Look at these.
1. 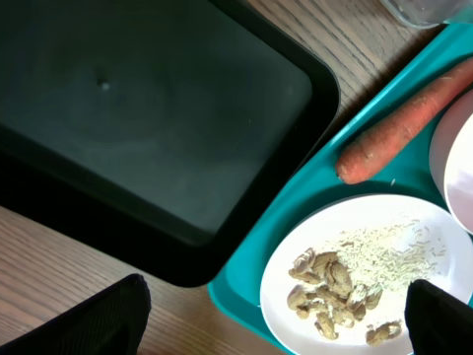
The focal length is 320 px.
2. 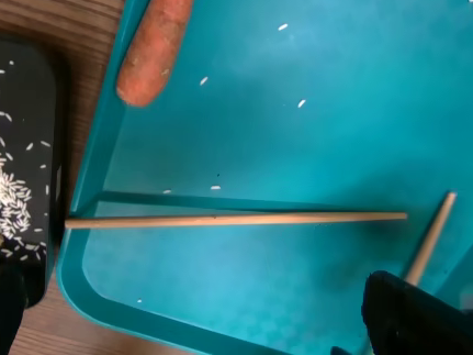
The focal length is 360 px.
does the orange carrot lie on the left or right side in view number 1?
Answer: right
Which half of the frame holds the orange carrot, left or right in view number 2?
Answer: left
